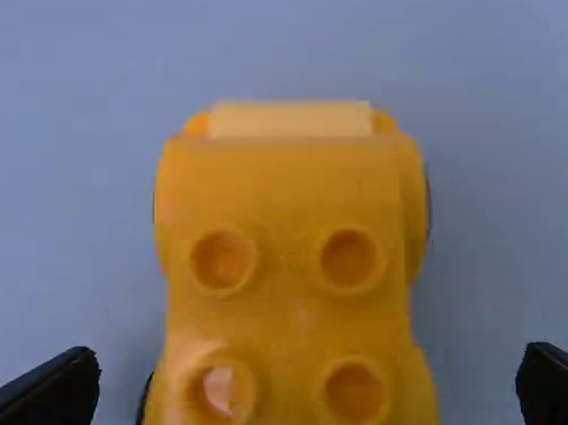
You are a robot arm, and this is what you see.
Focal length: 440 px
- Estimate how far the point at (x=75, y=371) lies from the point at (x=561, y=104) in the physical scene.
- Looks like 0.147 m.
- Estimate how far the point at (x=360, y=59) lies from the point at (x=384, y=80) in the physical scene.
- Looks like 0.010 m.
- Estimate how far the point at (x=501, y=333) lies from the point at (x=361, y=382) in the physical scene.
- Looks like 0.065 m.
- Determine whether the point at (x=360, y=59) is positioned farther from the camera than the point at (x=75, y=371).
- yes
- how far away is the point at (x=501, y=333) from the camera in this shot
- 0.116 m from the camera.
- Tell me how far into the scene the point at (x=361, y=382) sits, measured from the camera.
- Depth: 0.071 m.
- In this image, is the point at (x=114, y=106) over 0.062 m away from the camera?
- yes
